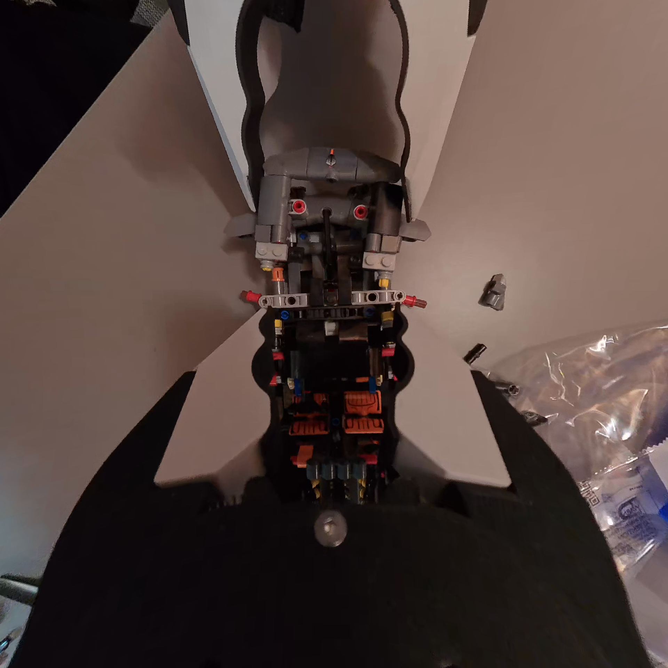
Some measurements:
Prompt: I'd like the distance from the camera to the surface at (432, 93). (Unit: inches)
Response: 3.9 in

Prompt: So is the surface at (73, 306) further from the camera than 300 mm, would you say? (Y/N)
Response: N

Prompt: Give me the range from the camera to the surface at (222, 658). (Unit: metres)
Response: 0.037 m

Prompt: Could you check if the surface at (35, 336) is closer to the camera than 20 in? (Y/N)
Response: Y

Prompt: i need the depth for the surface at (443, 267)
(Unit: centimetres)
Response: 18.9 cm

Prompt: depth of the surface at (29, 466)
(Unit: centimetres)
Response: 21.3 cm

